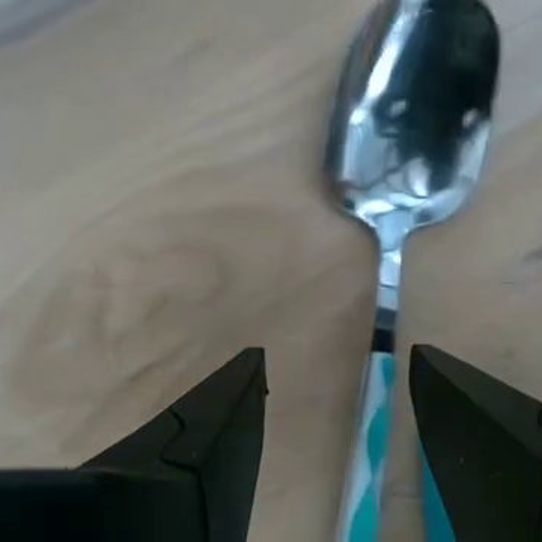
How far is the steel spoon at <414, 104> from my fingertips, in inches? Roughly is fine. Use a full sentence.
The steel spoon at <414, 104> is located 2 inches from the end effector's fingertips.
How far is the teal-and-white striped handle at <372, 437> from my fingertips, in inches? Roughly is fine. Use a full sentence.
The teal-and-white striped handle at <372, 437> is located 1 inch from the end effector's fingertips.
